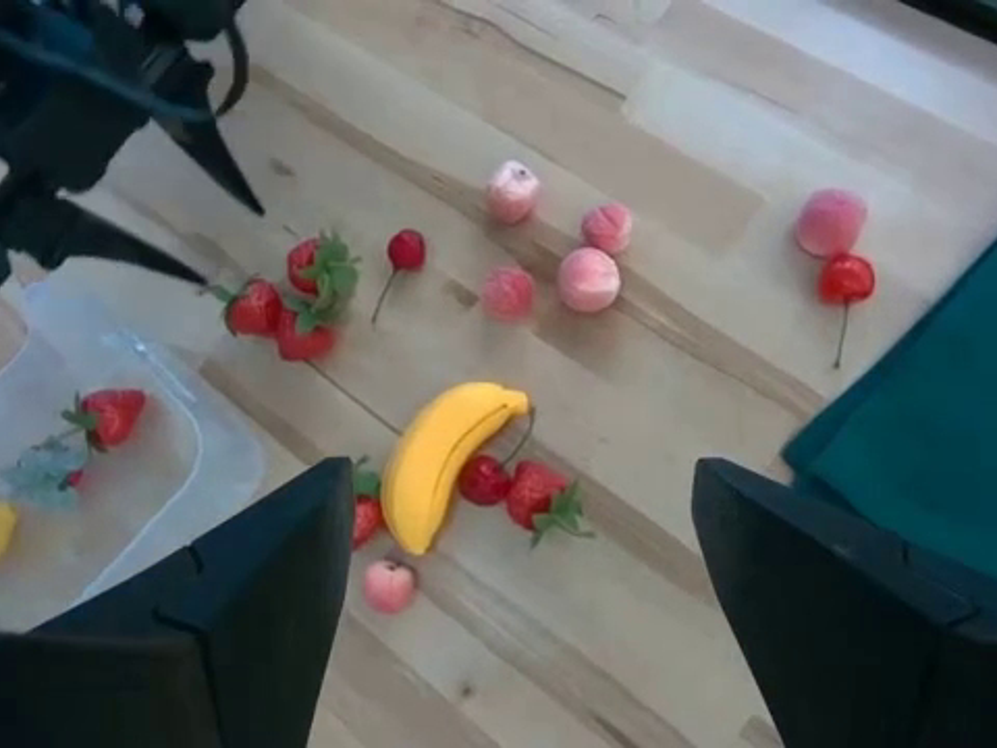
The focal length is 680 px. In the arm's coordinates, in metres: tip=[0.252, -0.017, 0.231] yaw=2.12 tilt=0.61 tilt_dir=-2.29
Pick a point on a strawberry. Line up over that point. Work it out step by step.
Strawberry: at (111, 418)
Where the gripper would land: (602, 514)
Error right in the picture ≈ -0.269 m
Error up in the picture ≈ 0.051 m
Picture right, in the arm's axes = (cos(yaw), sin(yaw)) = (cos(2.12), sin(2.12)) = (-0.522, 0.853)
Picture up, in the arm's axes = (-sin(yaw), cos(yaw)) = (-0.853, -0.522)
Move = error right × picture right + error up × picture up = -0.269 × (-0.522, 0.853) + 0.051 × (-0.853, -0.522) = (0.097, -0.256) m
New position = tip + move = (0.252, -0.017) + (0.097, -0.256) = (0.349, -0.273) m
Distance to move = √(0.097² + (-0.256)²) = 0.274 m
Lined up before the move (within 0.02 m)? 0.274 ≥ 0.02, so no
